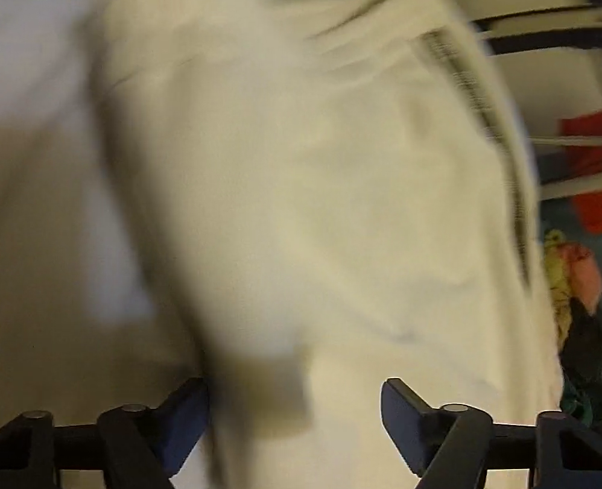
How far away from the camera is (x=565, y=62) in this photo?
1412mm

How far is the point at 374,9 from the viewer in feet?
1.062

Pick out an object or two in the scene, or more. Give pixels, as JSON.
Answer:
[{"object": "cream-white garment", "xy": [324, 174]}]

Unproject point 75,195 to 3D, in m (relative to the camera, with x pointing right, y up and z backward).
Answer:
(-0.086, 0.020, -0.156)

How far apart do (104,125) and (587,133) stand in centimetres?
133.2

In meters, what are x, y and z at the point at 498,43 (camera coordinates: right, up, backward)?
(0.451, 0.470, -0.897)

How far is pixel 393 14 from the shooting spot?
13.29 inches

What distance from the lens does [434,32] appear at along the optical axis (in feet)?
1.232

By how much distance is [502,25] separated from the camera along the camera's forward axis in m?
1.009

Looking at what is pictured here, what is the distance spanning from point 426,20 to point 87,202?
33.7 cm

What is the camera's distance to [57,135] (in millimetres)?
154

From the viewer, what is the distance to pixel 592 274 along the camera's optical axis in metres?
1.316

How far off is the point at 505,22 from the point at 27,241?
1248mm

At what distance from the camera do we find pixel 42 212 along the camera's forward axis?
14.6 centimetres
